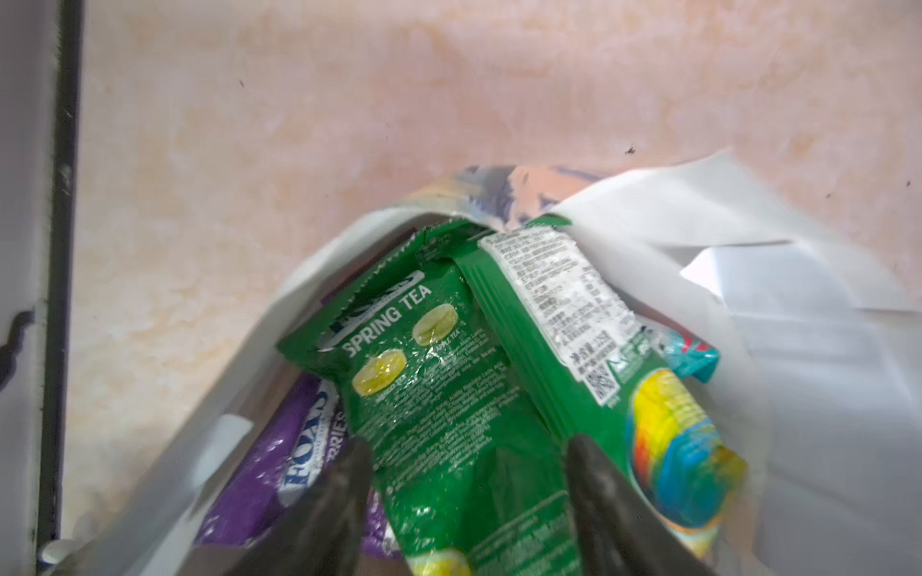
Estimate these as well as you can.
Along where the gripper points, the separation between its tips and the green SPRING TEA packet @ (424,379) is 1.0in.
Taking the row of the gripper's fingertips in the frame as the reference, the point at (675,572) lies below it.
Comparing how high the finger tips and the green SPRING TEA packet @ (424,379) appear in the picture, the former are lower.
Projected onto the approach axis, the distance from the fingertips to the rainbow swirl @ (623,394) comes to 0.9in.
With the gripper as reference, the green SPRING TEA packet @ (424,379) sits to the left.
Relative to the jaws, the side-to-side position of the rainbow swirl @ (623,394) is 2.3in to the right.
